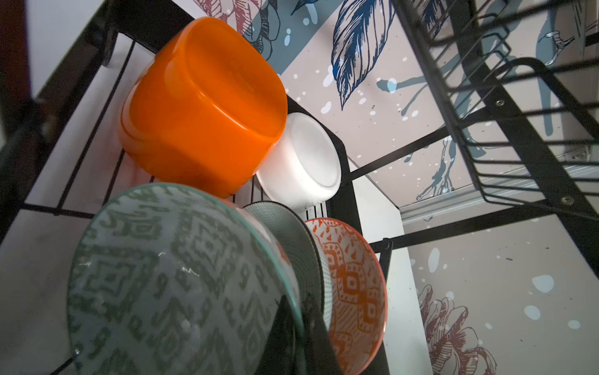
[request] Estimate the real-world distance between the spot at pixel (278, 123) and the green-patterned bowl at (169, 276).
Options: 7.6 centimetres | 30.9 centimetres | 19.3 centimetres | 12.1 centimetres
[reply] 12.1 centimetres
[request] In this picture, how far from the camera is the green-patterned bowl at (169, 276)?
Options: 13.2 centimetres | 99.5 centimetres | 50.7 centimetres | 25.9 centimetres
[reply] 13.2 centimetres
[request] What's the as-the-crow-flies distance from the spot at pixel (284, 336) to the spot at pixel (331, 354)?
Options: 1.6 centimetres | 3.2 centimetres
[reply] 1.6 centimetres
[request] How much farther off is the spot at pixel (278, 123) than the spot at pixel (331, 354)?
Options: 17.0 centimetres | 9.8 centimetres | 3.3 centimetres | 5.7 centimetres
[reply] 9.8 centimetres
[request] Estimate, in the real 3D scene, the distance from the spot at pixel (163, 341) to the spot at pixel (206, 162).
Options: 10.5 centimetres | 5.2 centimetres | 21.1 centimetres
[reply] 10.5 centimetres
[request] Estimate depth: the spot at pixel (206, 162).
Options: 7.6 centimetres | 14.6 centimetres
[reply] 14.6 centimetres
